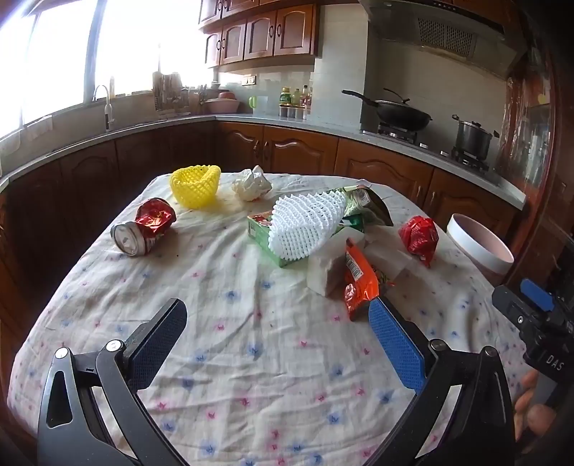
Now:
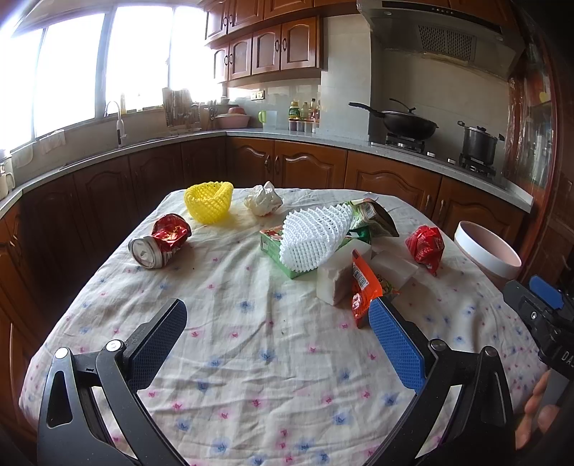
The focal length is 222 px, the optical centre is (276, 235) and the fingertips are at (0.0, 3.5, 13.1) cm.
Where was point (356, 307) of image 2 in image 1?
[349, 299]
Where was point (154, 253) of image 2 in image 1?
[136, 239]
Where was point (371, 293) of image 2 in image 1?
[365, 284]
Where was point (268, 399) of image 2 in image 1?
[257, 397]
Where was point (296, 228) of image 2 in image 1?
[287, 214]
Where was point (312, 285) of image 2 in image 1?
[302, 274]
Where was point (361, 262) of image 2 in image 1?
[355, 251]
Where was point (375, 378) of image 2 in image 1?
[369, 374]
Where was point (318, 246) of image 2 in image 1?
[310, 233]
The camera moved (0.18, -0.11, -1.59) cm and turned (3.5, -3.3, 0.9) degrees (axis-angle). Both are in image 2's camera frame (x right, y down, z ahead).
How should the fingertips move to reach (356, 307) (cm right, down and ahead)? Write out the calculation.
Match in image 1: (349, 299)
Lens distortion: too large to triangulate
Depth ≈ 21.5 cm
Right of the camera ≈ 8.5 cm
Down from the camera ≈ 7.6 cm
From the fingertips = (right, down, depth) − fingertips = (8.5, 7.6, 21.5) − (0.0, 3.5, 13.1) = (8.5, 4.1, 8.4) cm
Would the fingertips close on that exact spot? no
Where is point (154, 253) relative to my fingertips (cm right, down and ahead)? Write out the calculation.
Match in image 1: (136, 239)
Lens distortion: too large to triangulate
Depth ≈ 27.0 cm
Right of the camera ≈ -16.6 cm
Down from the camera ≈ 2.4 cm
From the fingertips = (right, down, depth) − fingertips = (-16.6, 2.4, 27.0) − (0.0, 3.5, 13.1) = (-16.6, -1.1, 13.9) cm
Would the fingertips close on that exact spot? no
